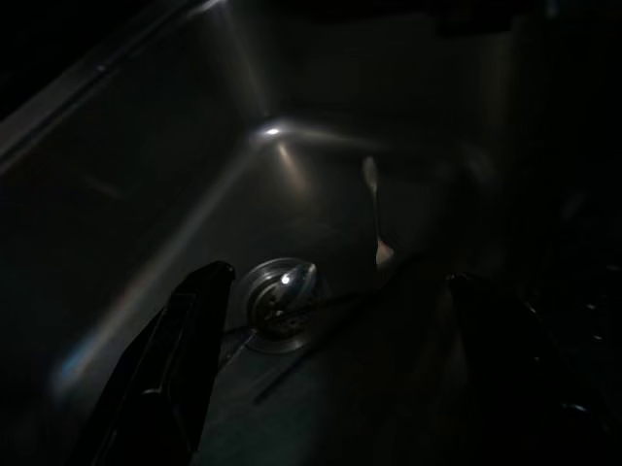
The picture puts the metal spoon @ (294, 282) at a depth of 422 millimeters.
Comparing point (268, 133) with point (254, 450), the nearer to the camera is point (254, 450).
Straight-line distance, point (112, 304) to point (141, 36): 280 millimeters.
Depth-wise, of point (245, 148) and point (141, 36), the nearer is point (141, 36).
